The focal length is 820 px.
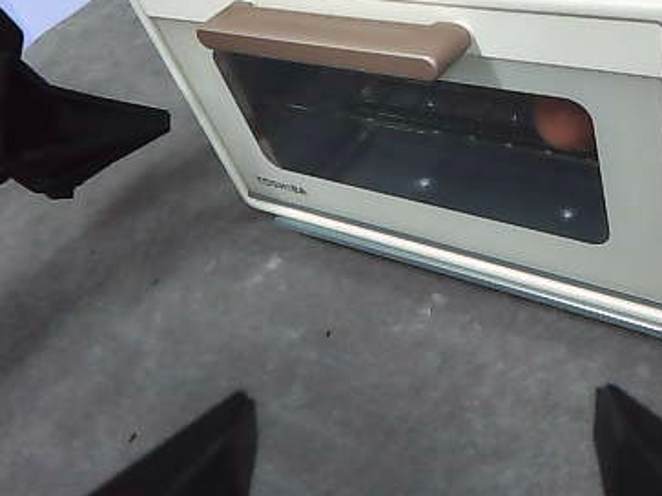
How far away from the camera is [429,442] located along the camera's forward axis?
1.370ft

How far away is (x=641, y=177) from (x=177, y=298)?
0.33 meters

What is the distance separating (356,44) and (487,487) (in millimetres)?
215

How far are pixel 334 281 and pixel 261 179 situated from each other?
0.08 meters

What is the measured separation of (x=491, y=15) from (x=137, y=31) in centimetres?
63.0

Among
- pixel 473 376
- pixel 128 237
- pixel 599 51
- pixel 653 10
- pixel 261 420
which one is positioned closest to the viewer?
pixel 653 10

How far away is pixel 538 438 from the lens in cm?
39.8

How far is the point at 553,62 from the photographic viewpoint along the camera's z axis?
1.011 feet

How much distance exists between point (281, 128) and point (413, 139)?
93mm

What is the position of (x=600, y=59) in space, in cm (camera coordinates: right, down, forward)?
(10.0, -7.0, 29.4)

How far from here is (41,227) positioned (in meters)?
0.67

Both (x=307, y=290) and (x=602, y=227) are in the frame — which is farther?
(x=307, y=290)

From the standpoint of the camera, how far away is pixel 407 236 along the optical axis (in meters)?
0.48

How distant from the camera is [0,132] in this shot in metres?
0.46

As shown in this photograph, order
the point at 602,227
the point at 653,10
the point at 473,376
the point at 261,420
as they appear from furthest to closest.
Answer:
the point at 261,420 > the point at 473,376 > the point at 602,227 > the point at 653,10

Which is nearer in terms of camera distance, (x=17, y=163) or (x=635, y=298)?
(x=635, y=298)

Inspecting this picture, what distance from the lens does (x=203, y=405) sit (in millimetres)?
486

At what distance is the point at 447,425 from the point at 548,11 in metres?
0.22

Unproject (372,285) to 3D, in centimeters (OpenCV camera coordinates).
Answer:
(2.6, 2.3, 50.8)

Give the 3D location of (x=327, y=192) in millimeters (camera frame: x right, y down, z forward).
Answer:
(-2, -34, 496)

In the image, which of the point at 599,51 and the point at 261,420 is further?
the point at 261,420

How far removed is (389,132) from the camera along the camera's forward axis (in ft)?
1.85

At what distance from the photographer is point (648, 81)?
0.29 m
